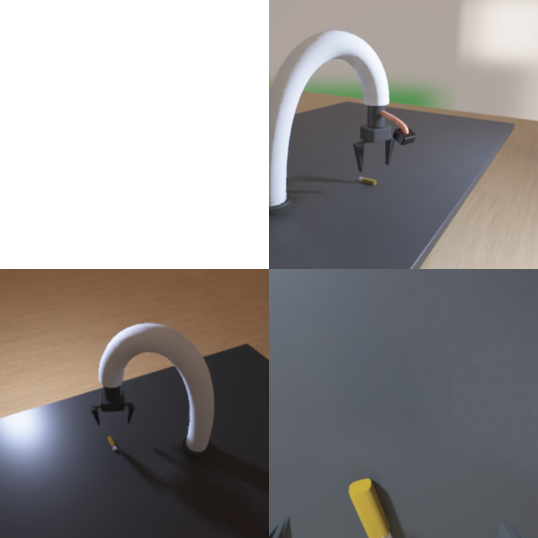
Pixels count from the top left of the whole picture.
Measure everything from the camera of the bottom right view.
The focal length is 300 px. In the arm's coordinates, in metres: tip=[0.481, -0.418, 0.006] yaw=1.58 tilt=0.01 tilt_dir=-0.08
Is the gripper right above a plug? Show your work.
Plug: pixel (372, 515)
Going straight down, the gripper lands at: (387, 458)
Error right in the picture ≈ -0.009 m
Error up in the picture ≈ -0.033 m
Picture right, in the arm's axes = (cos(yaw), sin(yaw)) = (cos(1.58), sin(1.58)) = (-0.009, 1.000)
Picture up, in the arm's axes = (-sin(yaw), cos(yaw)) = (-1.000, -0.009)
Move = error right × picture right + error up × picture up = -0.009 × (-0.009, 1.000) + (-0.033) × (-1.000, -0.009) = (0.033, -0.009) m
Goal = tip + move = (0.481, -0.418) + (0.033, -0.009) = (0.514, -0.427) m
Length of the move = √(0.033² + (-0.009)²) = 0.034 m
Lined up (within 0.02 m)? 0.034 ≥ 0.02, so no
